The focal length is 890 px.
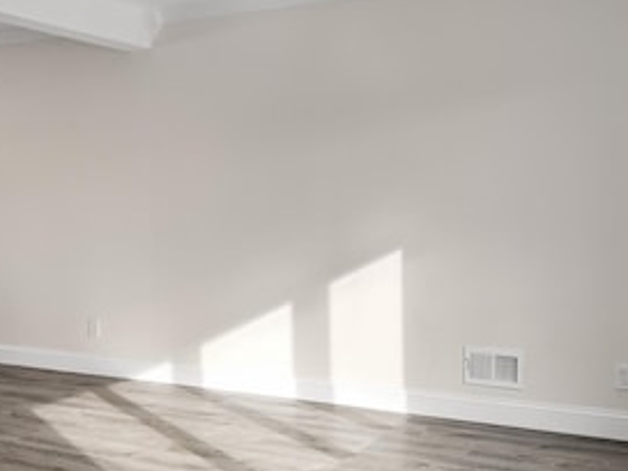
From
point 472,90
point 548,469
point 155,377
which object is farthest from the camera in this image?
point 155,377

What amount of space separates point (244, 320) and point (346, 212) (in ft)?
3.23

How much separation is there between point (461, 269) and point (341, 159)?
3.15ft

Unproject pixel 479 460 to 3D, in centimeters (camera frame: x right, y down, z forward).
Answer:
(76, 106, 440)

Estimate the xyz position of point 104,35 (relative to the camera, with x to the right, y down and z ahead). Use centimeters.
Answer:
(-135, -129, 556)

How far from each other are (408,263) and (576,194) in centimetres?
98

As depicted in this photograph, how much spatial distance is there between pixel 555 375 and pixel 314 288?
1443mm

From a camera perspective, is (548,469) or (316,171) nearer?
(548,469)

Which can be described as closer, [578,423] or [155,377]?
[578,423]

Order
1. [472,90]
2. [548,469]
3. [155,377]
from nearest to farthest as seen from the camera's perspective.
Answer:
[548,469]
[472,90]
[155,377]

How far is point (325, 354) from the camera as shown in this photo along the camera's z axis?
5.51 metres

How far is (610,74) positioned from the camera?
4.83 meters

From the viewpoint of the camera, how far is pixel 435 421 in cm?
514

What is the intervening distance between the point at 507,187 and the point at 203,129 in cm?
199

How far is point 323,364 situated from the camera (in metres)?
5.52

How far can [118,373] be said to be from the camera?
614 centimetres

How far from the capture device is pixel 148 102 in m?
6.01

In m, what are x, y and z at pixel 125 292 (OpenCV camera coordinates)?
(-1.33, 0.40, 6.13)

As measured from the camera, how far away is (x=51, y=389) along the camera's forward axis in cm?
572

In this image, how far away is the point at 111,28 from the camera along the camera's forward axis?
5607 millimetres

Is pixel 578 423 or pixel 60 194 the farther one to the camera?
pixel 60 194

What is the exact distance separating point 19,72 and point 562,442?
14.7 ft

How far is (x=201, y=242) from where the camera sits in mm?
5855
